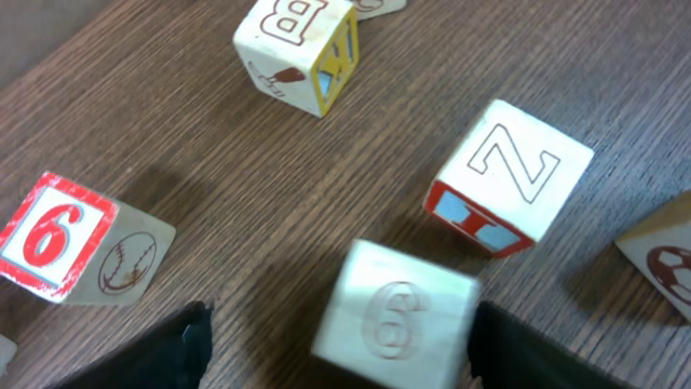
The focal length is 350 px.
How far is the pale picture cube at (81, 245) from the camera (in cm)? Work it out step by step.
True size ≈ 2.9 cm
Edges: (56, 301), (104, 197)
Apparent size = √((104 - 56)² + (301 - 197)²) = 115 px
Distance = focal length · true size / apparent size = 350 · 2.9 / 115 = 8.8 cm
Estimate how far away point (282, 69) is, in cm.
11.6
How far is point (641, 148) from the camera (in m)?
0.12
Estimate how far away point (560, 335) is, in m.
0.10
